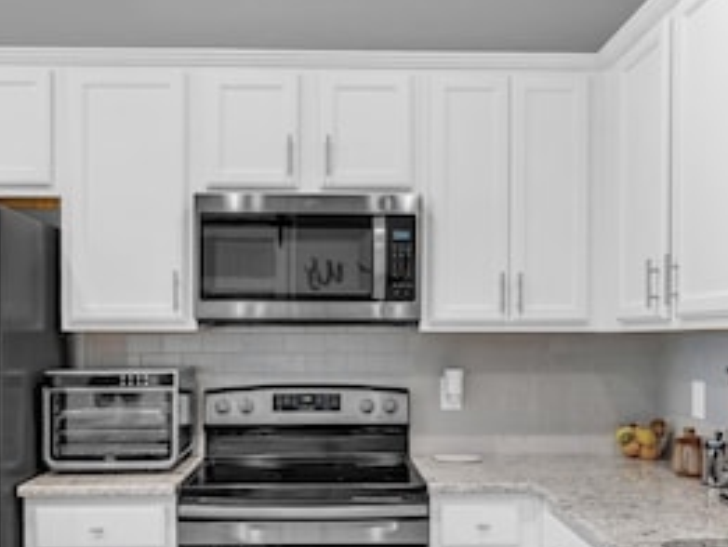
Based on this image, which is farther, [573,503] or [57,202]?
[57,202]

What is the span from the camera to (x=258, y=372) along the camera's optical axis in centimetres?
352

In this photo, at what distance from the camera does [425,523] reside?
2.84 meters

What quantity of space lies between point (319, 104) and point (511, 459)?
146cm

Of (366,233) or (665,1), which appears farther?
(366,233)

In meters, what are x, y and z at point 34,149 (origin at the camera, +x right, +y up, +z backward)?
(-1.11, 0.41, -3.23)

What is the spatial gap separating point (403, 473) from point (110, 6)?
2059 millimetres

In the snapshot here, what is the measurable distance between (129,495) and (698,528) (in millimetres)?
1641

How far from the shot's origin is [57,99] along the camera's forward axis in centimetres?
325

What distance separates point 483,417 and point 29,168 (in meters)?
1.85

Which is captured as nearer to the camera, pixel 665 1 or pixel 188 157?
pixel 665 1

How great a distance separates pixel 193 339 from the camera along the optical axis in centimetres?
352

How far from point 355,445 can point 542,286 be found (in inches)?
35.4

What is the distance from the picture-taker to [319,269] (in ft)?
10.4

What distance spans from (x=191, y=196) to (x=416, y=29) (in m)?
1.14

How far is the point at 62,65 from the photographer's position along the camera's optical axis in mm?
3260

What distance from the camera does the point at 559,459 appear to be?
349cm

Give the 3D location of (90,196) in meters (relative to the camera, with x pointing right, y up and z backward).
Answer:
(-0.92, 0.25, -3.22)

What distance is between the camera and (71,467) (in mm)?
3008

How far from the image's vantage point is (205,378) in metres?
3.53

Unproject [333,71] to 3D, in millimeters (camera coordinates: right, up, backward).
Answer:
(-106, 672, -3295)
